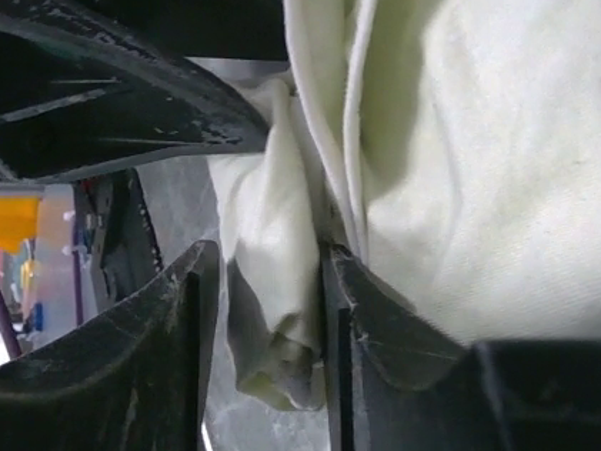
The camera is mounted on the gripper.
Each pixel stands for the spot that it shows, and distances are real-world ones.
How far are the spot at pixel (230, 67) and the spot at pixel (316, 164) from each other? I'd say 7.2cm.
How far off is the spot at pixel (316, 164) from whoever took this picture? Approximately 13.8cm.
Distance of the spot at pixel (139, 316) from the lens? Its depth is about 9.8cm.
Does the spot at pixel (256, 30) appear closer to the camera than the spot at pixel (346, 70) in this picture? No
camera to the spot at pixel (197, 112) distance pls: It's 14.3cm away.
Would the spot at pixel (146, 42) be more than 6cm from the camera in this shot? Yes
